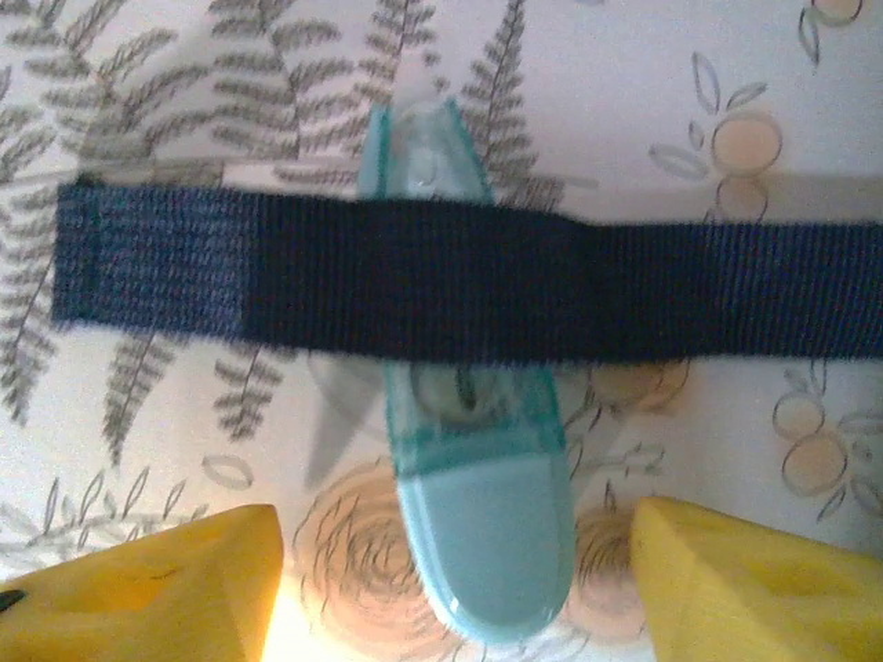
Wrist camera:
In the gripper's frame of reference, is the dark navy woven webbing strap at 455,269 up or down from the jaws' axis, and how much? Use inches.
up: 1.8 in
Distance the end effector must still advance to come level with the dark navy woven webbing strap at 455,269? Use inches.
0.3 in
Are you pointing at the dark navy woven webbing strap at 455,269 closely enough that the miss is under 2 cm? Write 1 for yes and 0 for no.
0
